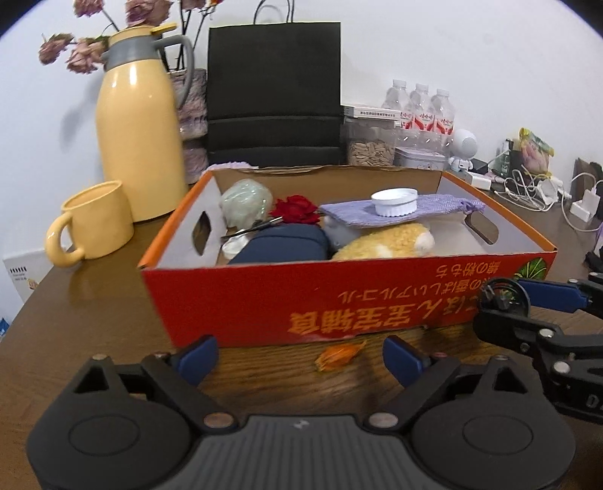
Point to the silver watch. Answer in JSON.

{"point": null}

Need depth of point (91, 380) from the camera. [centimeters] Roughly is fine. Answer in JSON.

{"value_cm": 7}

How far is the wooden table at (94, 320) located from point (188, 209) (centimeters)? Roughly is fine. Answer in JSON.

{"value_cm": 14}

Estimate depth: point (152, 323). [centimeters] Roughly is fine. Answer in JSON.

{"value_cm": 21}

